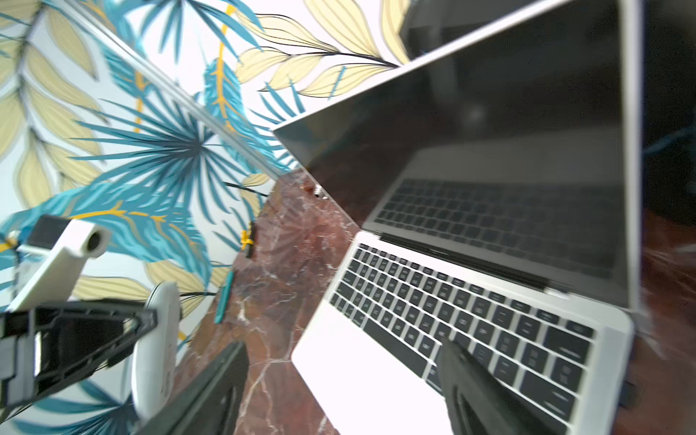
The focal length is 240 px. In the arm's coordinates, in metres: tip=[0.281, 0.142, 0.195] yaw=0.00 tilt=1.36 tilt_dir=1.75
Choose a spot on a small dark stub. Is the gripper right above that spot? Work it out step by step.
Small dark stub: at (628, 392)
Spot straight below the gripper: (490, 427)
Offset right in the image ≈ 0.087 m
Offset up in the image ≈ 0.009 m
Image right, in the arm's axes = (cos(yaw), sin(yaw)) = (cos(0.00), sin(0.00)) = (1.000, 0.000)
Image up, in the arm's axes = (-sin(yaw), cos(yaw)) = (0.000, 1.000)
Move = offset right × image right + offset up × image up = 0.087 × (1.000, 0.000) + 0.009 × (0.000, 1.000) = (0.087, 0.009) m
Goal = tip + move = (0.281, 0.142) + (0.087, 0.009) = (0.368, 0.151) m
Length of the move = √(0.087² + 0.009²) = 0.087 m
Lined up (within 0.02 m)? 0.087 ≥ 0.02, so no
